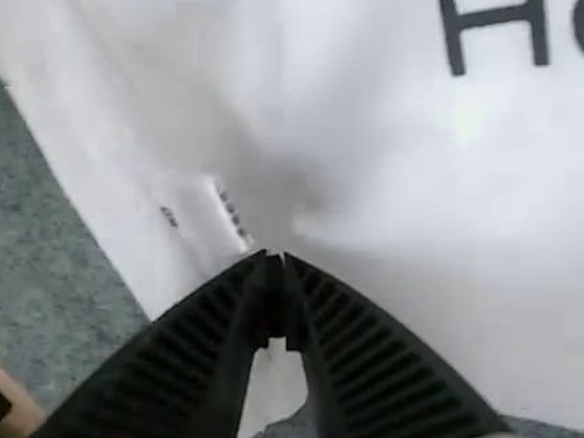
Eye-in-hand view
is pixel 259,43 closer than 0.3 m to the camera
Yes
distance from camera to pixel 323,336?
Approximately 0.106 m
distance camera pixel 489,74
Approximately 0.125 m
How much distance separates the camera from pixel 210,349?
Approximately 0.102 m
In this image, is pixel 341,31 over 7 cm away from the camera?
Yes
